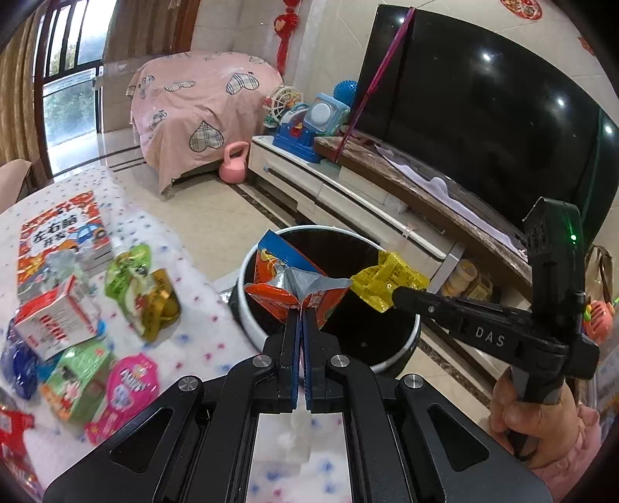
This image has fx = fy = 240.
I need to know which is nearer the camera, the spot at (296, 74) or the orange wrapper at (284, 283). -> Going with the orange wrapper at (284, 283).
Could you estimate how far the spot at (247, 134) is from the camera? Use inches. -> The camera is 50.4 inches from the spot at (247, 134).
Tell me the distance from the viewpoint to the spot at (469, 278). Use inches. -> Maybe 27.5 inches.
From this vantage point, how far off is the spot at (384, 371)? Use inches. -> Looks like 7.2 inches.
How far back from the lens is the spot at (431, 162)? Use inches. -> I'd estimate 32.0 inches.
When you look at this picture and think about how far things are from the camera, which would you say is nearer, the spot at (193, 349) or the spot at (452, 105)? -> The spot at (193, 349) is nearer.
